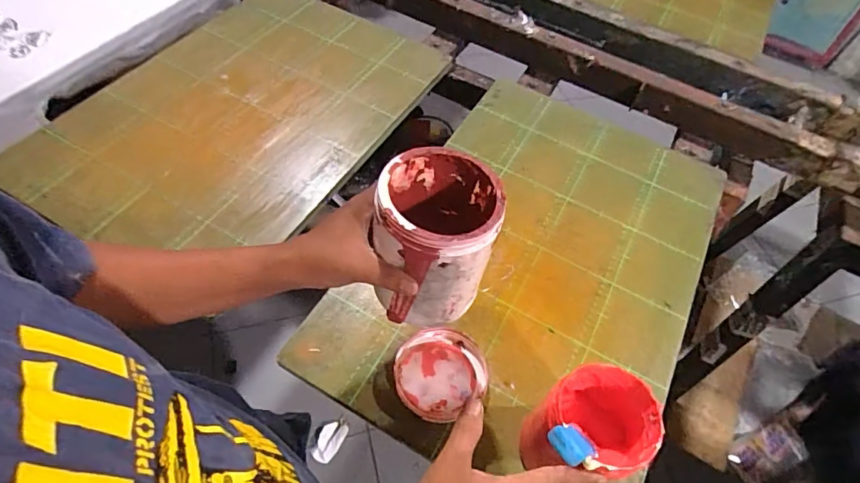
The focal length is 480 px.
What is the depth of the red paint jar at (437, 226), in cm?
41.4
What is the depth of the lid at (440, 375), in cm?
52.1
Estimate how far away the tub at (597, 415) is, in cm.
43.4
